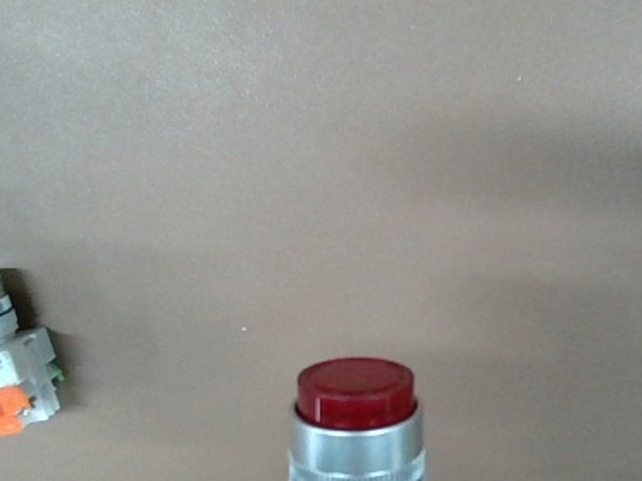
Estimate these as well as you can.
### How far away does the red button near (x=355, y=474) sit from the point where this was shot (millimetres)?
124

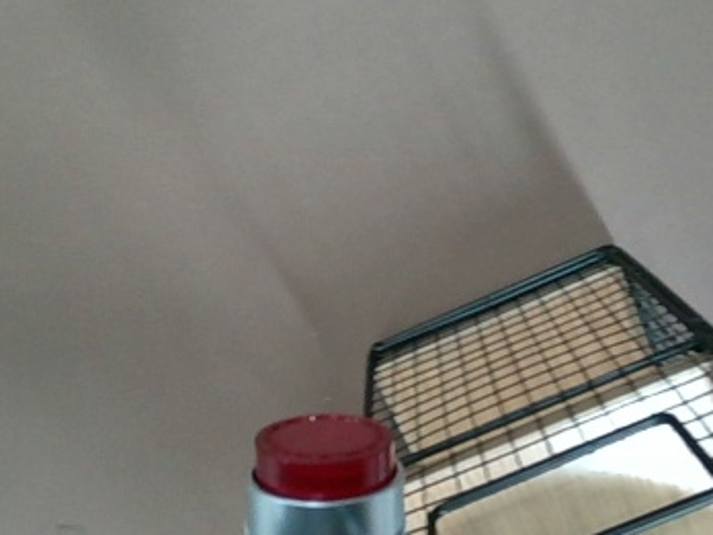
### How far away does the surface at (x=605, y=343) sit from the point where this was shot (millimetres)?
350

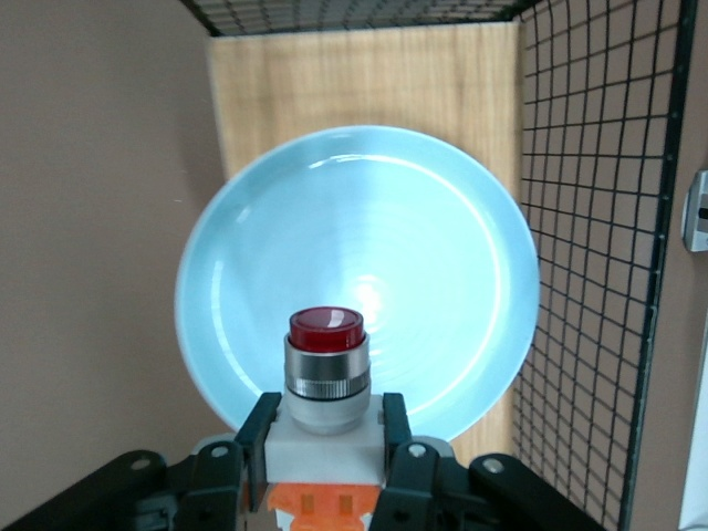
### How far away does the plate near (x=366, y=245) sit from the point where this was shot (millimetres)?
226

